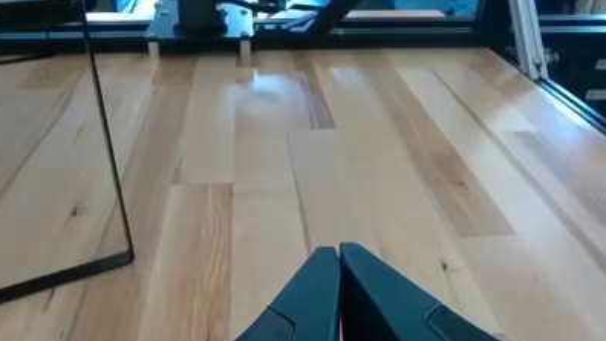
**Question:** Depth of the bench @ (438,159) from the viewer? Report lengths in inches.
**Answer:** 15.2 in.

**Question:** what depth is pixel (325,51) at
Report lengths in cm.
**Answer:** 60.4 cm.

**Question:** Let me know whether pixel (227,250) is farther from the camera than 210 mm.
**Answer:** Yes.

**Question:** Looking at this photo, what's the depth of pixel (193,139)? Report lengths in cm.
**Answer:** 40.4 cm.

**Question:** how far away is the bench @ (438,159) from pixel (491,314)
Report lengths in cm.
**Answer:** 15.7 cm.

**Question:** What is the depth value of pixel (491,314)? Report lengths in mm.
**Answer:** 253 mm.

